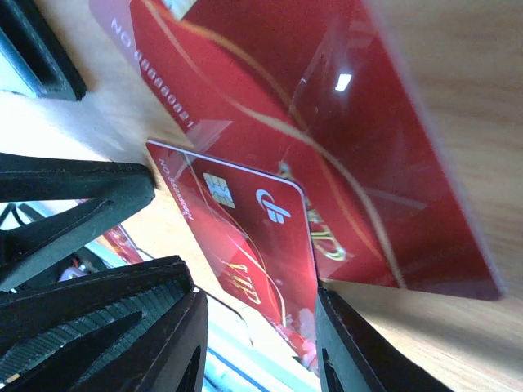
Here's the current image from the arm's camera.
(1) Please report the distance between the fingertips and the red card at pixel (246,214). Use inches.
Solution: 1.1
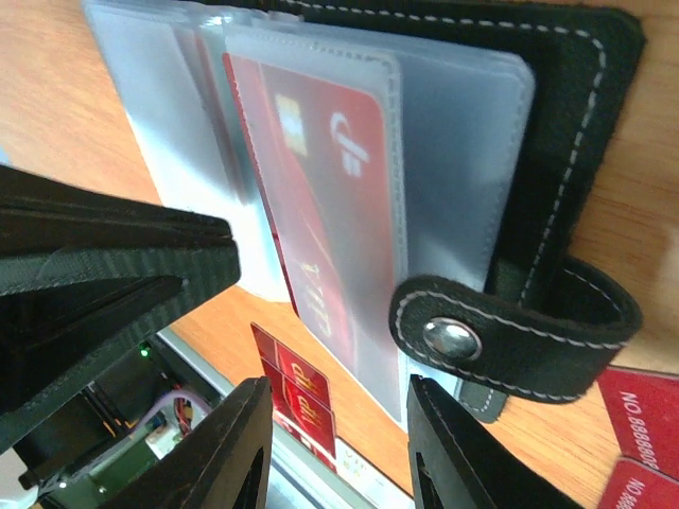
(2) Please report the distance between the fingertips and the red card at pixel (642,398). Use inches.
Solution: 2.5
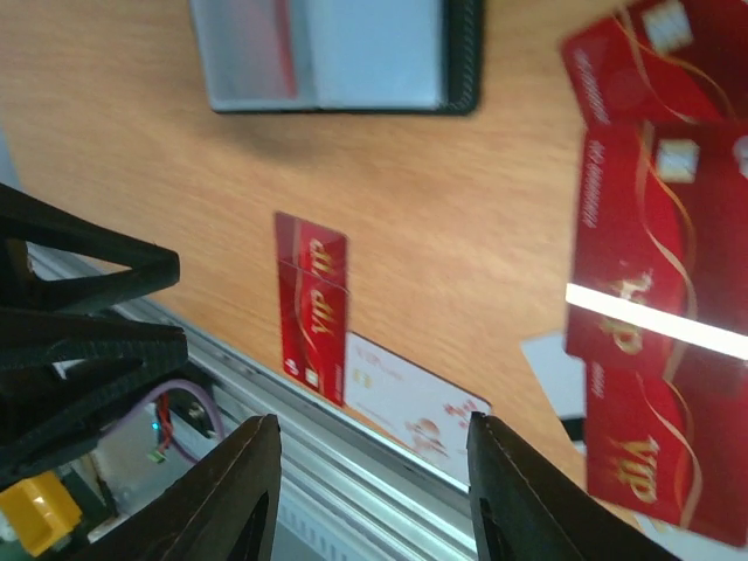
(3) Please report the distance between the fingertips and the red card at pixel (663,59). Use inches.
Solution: 5.1
